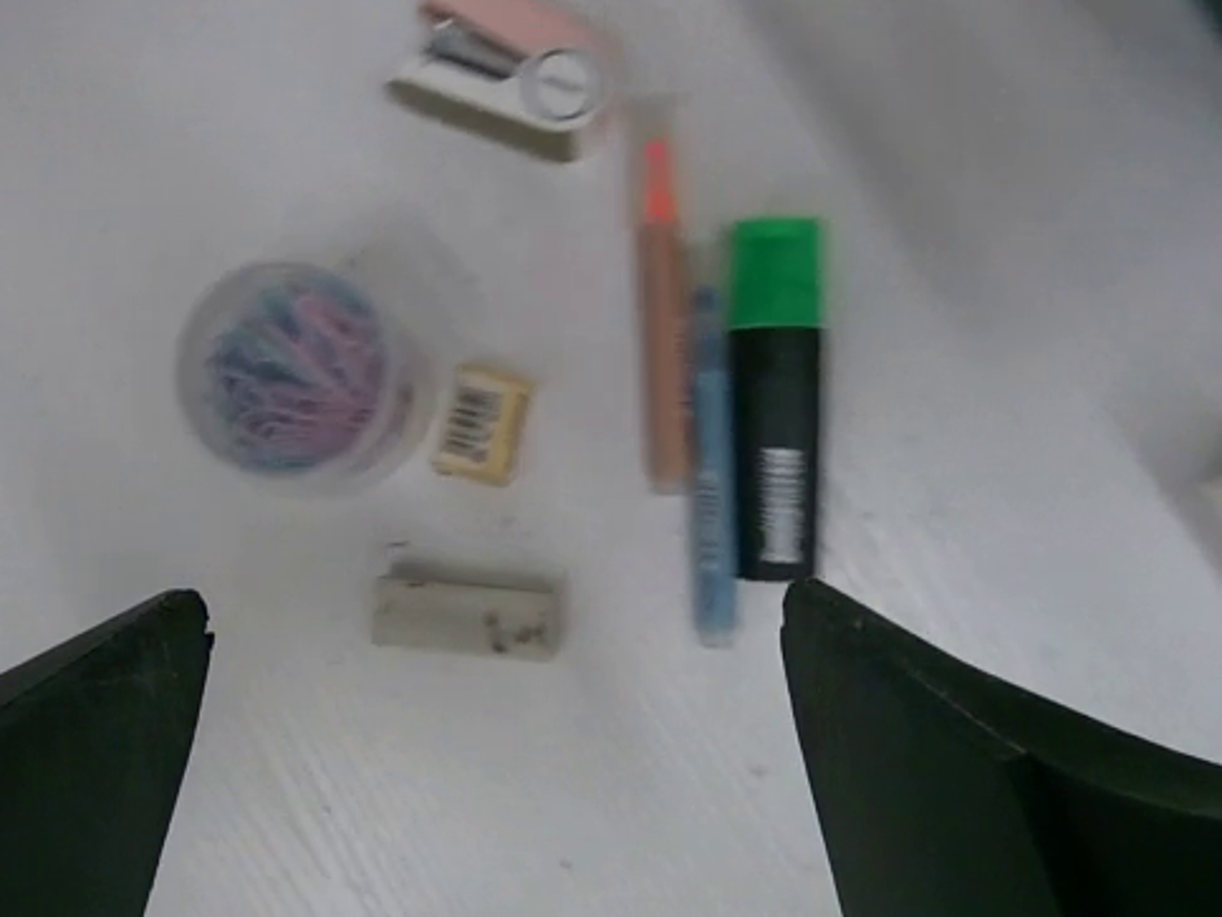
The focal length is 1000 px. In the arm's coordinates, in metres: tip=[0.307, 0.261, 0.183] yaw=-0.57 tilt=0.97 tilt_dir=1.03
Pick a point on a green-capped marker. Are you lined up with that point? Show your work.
Green-capped marker: at (776, 410)
Going straight down, the gripper lands at: (539, 594)
Offset right in the image ≈ 0.068 m
Offset up in the image ≈ 0.051 m
Image right, in the arm's axes = (cos(yaw), sin(yaw)) = (cos(-0.57), sin(-0.57)) = (0.842, -0.540)
Image up, in the arm's axes = (-sin(yaw), cos(yaw)) = (0.540, 0.842)
Move = offset right × image right + offset up × image up = 0.068 × (0.842, -0.540) + 0.051 × (0.540, 0.842) = (0.085, 0.006) m
Target = tip + move = (0.307, 0.261) + (0.085, 0.006) = (0.392, 0.267) m
Distance to move = √(0.085² + 0.006²) = 0.085 m
Lined up (within 0.02 m)? 0.085 ≥ 0.02, so no
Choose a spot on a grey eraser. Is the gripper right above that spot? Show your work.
Grey eraser: at (465, 607)
Going straight down, the gripper lands at: (539, 594)
Offset right in the image ≈ -0.022 m
Offset up in the image ≈ -0.003 m
Image right, in the arm's axes = (cos(yaw), sin(yaw)) = (cos(-0.57), sin(-0.57)) = (0.842, -0.540)
Image up, in the arm's axes = (-sin(yaw), cos(yaw)) = (0.540, 0.842)
Move = offset right × image right + offset up × image up = -0.022 × (0.842, -0.540) + (-0.003) × (0.540, 0.842) = (-0.020, 0.009) m
Target = tip + move = (0.307, 0.261) + (-0.020, 0.009) = (0.287, 0.270) m
Distance to move = √((-0.020)² + 0.009²) = 0.022 m
Lined up (within 0.02 m)? 0.022 ≥ 0.02, so no
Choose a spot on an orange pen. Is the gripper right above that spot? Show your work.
Orange pen: at (662, 306)
Going straight down, the gripper lands at: (539, 594)
Offset right in the image ≈ 0.038 m
Offset up in the image ≈ 0.084 m
Image right, in the arm's axes = (cos(yaw), sin(yaw)) = (cos(-0.57), sin(-0.57)) = (0.842, -0.540)
Image up, in the arm's axes = (-sin(yaw), cos(yaw)) = (0.540, 0.842)
Move = offset right × image right + offset up × image up = 0.038 × (0.842, -0.540) + 0.084 × (0.540, 0.842) = (0.077, 0.050) m
Target = tip + move = (0.307, 0.261) + (0.077, 0.050) = (0.384, 0.311) m
Distance to move = √(0.077² + 0.050²) = 0.092 m
Lined up (within 0.02 m)? 0.092 ≥ 0.02, so no
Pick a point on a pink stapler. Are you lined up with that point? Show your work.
Pink stapler: at (506, 56)
Going straight down, the gripper lands at: (539, 594)
Offset right in the image ≈ -0.006 m
Offset up in the image ≈ 0.154 m
Image right, in the arm's axes = (cos(yaw), sin(yaw)) = (cos(-0.57), sin(-0.57)) = (0.842, -0.540)
Image up, in the arm's axes = (-sin(yaw), cos(yaw)) = (0.540, 0.842)
Move = offset right × image right + offset up × image up = -0.006 × (0.842, -0.540) + 0.154 × (0.540, 0.842) = (0.078, 0.133) m
Target = tip + move = (0.307, 0.261) + (0.078, 0.133) = (0.385, 0.394) m
Distance to move = √(0.078² + 0.133²) = 0.154 m
Lined up (within 0.02 m)? 0.154 ≥ 0.02, so no
